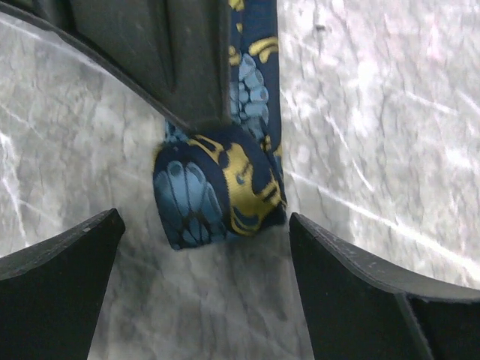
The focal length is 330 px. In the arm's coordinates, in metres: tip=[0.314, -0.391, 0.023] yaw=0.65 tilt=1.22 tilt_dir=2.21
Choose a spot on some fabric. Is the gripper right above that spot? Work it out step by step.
Fabric: pixel (218, 174)
Going straight down, the gripper lands at: (203, 219)
Gap right in the picture ≈ 0.005 m
Gap up in the picture ≈ 0.010 m
Picture right, in the arm's axes = (cos(yaw), sin(yaw)) = (cos(0.65), sin(0.65)) = (0.796, 0.605)
Picture up, in the arm's axes = (-sin(yaw), cos(yaw)) = (-0.605, 0.796)
Move = gap right * picture right + gap up * picture up = 0.005 * (0.796, 0.605) + 0.010 * (-0.605, 0.796) = (-0.002, 0.011) m
Goal = tip + move = (0.314, -0.391) + (-0.002, 0.011) = (0.312, -0.380) m
Distance to move = sqrt((-0.002)^2 + 0.011^2) = 0.011 m
Lined up (within 0.02 m)? 0.011 < 0.02, so yes
